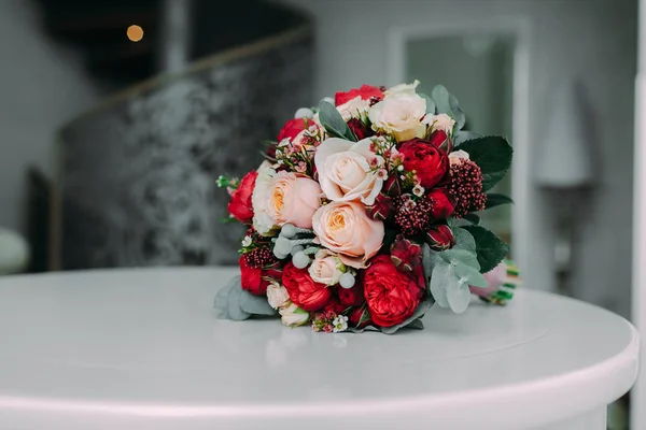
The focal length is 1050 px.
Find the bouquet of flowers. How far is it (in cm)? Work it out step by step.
Location: (370, 214)
Edges: (215, 298), (510, 158)
Span in pixels = sqrt((510 - 215)^2 + (298 - 158)^2) = 327 px
Real span: about 30.9 cm
Distance = focal length * real span / span in pixels = 1050 * 30.9 / 327 = 99.2 cm
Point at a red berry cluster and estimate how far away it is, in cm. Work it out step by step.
Location: (466, 188)
Edges: (464, 160), (468, 212)
Span in pixels = sqrt((468 - 464)^2 + (212 - 160)^2) = 52 px
Real span: about 4.9 cm
Distance = focal length * real span / span in pixels = 1050 * 4.9 / 52 = 98.9 cm
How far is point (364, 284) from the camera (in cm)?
98.5
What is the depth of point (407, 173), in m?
0.966
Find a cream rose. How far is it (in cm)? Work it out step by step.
Location: (348, 232)
Edges: (318, 210), (376, 253)
Span in pixels = sqrt((376 - 318)^2 + (253 - 210)^2) = 72 px
Real span: about 6.7 cm
Distance = focal length * real span / span in pixels = 1050 * 6.7 / 72 = 97.7 cm
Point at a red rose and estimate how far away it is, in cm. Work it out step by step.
Location: (391, 291)
Edges: (381, 255), (401, 323)
Span in pixels = sqrt((401 - 381)^2 + (323 - 255)^2) = 71 px
Real span: about 6.5 cm
Distance = focal length * real span / span in pixels = 1050 * 6.5 / 71 = 96.1 cm
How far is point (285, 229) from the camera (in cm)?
101.3
